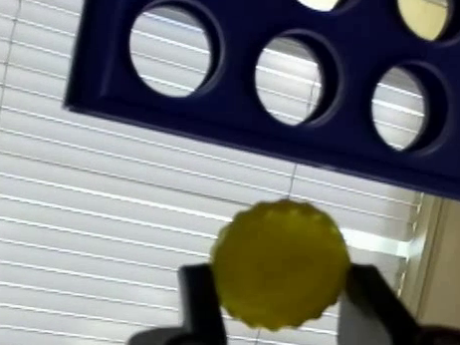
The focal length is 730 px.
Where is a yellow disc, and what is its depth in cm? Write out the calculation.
Pixel: (281, 258)
Endpoints: (214, 280), (345, 248)
Size in pixels = sqrt((345 - 214)^2 + (280 - 248)^2) = 135 px
True size ≈ 2.9 cm
Depth = focal length * true size / size in pixels = 730 * 2.9 / 135 = 15.7 cm
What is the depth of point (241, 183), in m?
0.801
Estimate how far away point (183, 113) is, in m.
0.199
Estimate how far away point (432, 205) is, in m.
0.858
